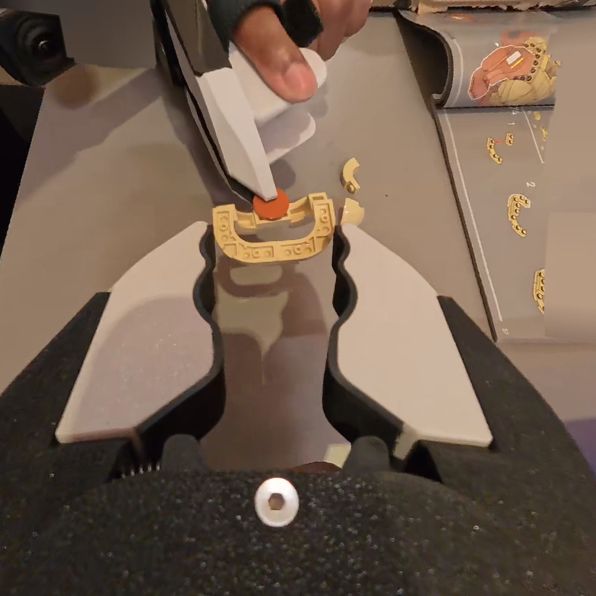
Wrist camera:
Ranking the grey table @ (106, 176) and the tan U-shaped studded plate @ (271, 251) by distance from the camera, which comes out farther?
The grey table sits farther back.
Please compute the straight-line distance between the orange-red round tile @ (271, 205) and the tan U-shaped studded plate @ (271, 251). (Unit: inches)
They're about 1.0 in apart.
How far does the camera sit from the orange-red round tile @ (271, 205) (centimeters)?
Close to 15.1 cm.
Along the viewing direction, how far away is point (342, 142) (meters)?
0.263 m.
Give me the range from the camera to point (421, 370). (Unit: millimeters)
Looks like 78 mm.
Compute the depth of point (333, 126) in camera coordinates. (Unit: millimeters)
Approximately 268 mm.
